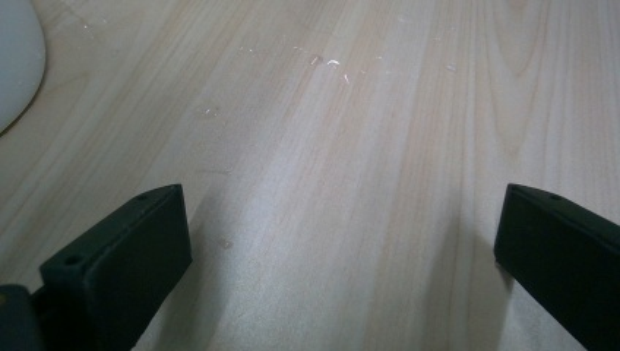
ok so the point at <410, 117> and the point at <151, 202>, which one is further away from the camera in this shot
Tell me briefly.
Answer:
The point at <410, 117>.
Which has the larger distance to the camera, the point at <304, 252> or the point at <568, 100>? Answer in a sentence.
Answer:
The point at <568, 100> is more distant.
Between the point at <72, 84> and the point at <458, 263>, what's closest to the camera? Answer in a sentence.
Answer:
The point at <458, 263> is nearer.
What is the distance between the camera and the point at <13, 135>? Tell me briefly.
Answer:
115 millimeters, roughly.
